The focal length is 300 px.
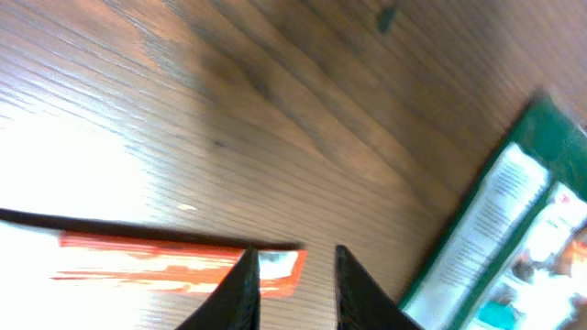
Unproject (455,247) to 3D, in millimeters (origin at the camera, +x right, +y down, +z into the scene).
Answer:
(127, 65, 228)

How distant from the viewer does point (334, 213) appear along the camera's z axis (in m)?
0.19

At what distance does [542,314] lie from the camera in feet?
0.99

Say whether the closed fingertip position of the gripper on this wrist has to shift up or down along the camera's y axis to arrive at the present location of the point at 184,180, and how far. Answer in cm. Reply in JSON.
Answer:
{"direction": "up", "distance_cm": 2.7}

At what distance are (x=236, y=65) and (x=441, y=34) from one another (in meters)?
0.13

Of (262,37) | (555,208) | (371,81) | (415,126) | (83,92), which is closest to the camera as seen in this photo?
(83,92)

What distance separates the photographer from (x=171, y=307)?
163 mm

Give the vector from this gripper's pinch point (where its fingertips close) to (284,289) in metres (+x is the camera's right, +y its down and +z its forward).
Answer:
(-0.004, 0.046, 0.095)

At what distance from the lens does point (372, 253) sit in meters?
0.21

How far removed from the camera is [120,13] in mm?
116

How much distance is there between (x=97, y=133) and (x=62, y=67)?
0.03 metres

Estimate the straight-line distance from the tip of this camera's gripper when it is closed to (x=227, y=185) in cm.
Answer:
7.2

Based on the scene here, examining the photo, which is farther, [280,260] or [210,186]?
[280,260]

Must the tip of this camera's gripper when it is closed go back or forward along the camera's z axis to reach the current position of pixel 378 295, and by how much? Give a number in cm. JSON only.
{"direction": "back", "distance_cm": 3.1}

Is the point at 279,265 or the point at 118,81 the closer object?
the point at 118,81

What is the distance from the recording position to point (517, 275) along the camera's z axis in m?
0.26

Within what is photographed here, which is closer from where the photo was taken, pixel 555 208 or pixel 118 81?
pixel 118 81

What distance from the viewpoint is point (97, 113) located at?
0.12 meters

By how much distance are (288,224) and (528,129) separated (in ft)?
0.67

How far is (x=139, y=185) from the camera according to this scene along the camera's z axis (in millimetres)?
138

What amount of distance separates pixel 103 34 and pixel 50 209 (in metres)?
0.08

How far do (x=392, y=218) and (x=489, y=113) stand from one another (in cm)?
10.6

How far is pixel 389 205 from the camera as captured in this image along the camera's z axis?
204 mm

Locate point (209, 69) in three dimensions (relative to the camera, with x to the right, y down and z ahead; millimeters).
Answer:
(-37, -43, 135)

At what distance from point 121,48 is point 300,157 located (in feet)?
0.32

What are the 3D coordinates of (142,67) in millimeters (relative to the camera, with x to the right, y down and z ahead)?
(-62, -41, 124)

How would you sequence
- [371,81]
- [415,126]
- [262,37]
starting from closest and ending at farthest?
1. [262,37]
2. [371,81]
3. [415,126]
